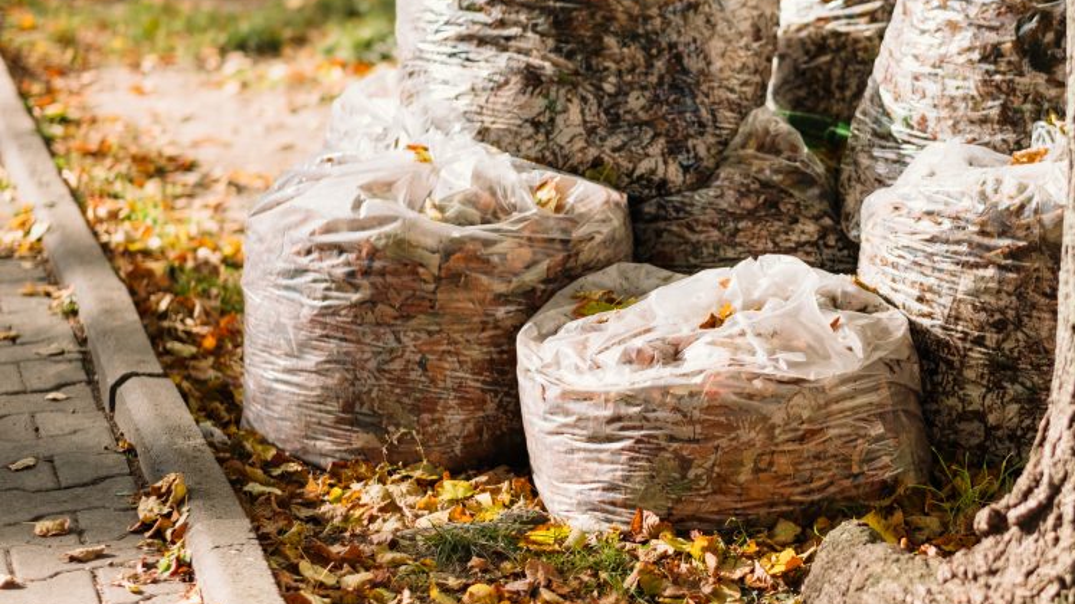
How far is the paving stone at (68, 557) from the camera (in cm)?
338.3
